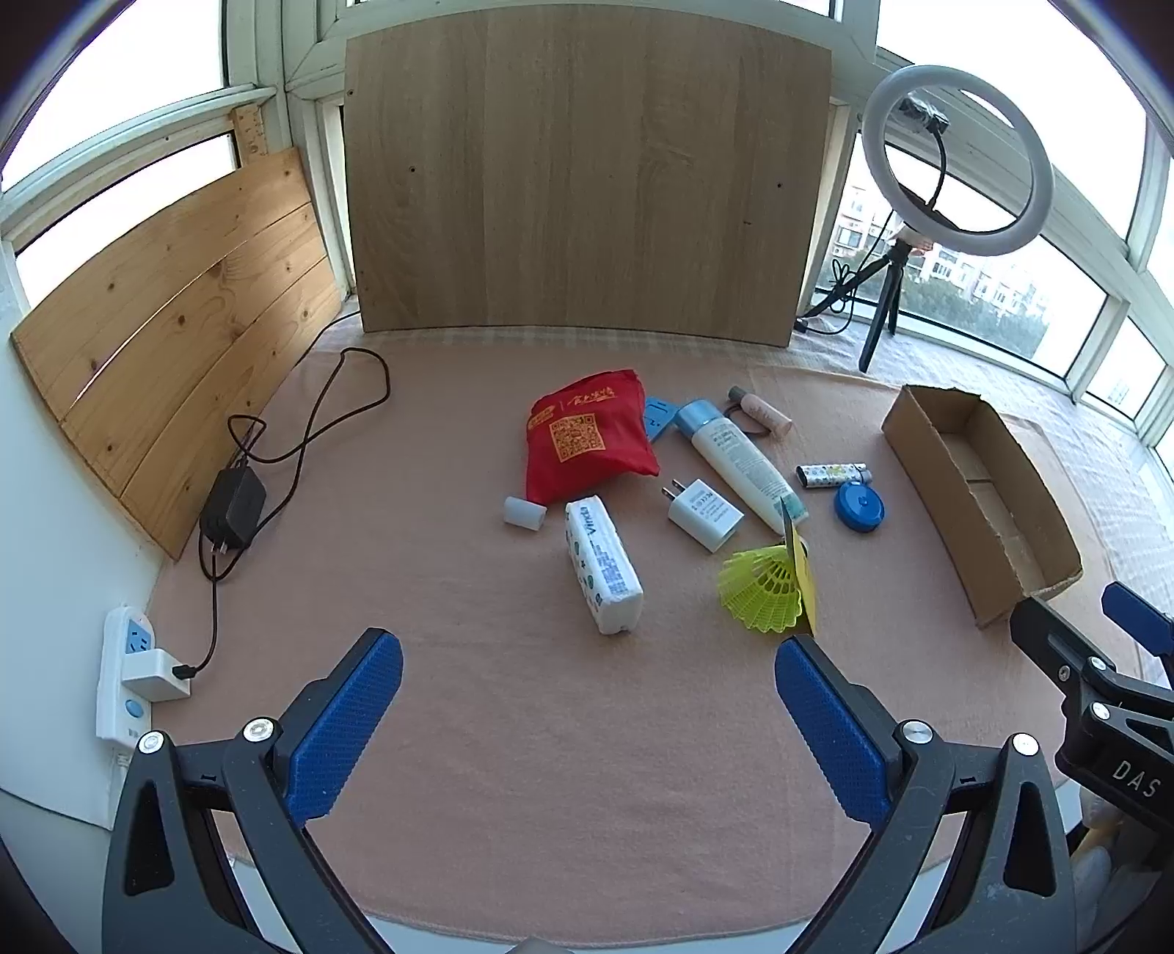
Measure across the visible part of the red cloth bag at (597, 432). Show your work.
True size ≈ 9.3 cm
Endpoints: (527, 453), (643, 419)
Size in the image = √((643 - 527)² + (453 - 419)²) = 121 px
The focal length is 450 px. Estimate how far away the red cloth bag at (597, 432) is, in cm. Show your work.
Depth = focal length × true size / size in the image = 450 × 9.3 / 121 = 34.6 cm
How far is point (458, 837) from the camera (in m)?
0.198
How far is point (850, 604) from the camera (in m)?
0.298
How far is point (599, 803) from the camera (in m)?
0.217
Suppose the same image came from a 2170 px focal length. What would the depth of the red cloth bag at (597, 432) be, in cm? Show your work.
Depth = focal length × true size / size in the image = 2170 × 9.3 / 121 = 166.8 cm
